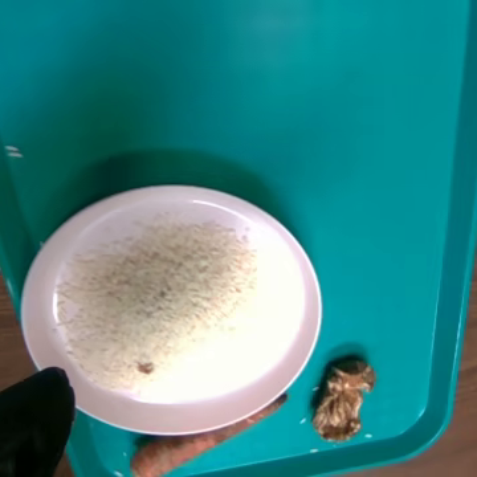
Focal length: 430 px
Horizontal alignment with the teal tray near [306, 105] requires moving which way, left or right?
Right.

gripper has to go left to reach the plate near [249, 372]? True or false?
True.

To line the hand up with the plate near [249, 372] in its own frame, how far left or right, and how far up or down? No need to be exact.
Left by 1 in, down by 6 in.

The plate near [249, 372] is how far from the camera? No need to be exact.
13 in.

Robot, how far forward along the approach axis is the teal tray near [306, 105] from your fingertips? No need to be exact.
8 in.

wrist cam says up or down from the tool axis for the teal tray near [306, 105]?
Up.

